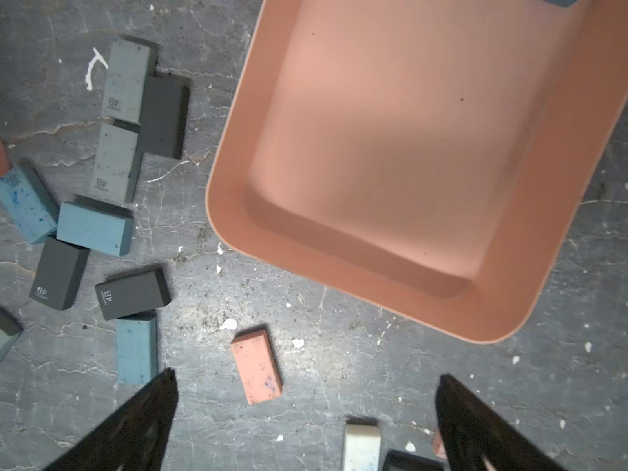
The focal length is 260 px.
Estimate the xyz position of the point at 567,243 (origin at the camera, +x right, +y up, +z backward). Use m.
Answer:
(0.175, -0.005, -0.185)

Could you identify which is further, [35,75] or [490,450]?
[35,75]

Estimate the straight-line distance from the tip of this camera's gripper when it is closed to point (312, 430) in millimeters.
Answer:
136

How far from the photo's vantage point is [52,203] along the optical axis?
0.179 meters

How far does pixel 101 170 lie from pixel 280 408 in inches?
7.83

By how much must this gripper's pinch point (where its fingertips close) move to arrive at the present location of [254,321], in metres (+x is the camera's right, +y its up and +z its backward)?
(-0.043, -0.007, -0.096)

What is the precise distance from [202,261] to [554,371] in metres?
0.265

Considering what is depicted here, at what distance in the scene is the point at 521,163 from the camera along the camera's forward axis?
0.178 meters

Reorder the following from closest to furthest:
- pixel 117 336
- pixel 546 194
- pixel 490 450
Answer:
1. pixel 490 450
2. pixel 546 194
3. pixel 117 336

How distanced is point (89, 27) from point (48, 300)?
0.174 metres

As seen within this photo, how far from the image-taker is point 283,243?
18.1cm

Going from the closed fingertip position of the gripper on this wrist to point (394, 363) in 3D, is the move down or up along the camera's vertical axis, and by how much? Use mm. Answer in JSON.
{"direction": "down", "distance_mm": 37}

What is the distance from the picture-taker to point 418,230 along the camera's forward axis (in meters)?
0.182

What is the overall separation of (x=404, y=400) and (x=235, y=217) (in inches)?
6.87

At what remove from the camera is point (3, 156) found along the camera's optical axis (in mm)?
174

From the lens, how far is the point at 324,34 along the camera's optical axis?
16.8 cm

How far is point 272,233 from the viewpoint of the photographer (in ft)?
0.596

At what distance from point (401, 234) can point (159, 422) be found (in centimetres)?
15.8

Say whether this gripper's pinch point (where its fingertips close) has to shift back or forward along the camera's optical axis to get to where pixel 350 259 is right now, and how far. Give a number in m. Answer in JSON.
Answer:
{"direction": "forward", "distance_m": 0.090}

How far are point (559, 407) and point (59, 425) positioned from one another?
14.87 inches

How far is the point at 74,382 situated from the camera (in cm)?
19.6

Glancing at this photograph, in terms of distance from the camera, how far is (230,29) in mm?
173

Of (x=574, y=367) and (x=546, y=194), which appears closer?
(x=546, y=194)

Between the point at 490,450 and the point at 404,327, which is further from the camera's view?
the point at 404,327

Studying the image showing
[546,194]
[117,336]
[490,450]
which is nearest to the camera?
[490,450]

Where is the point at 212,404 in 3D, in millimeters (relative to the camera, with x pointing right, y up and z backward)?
(-77, -119, -197)

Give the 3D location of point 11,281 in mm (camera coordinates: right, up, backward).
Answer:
(-220, -31, -188)
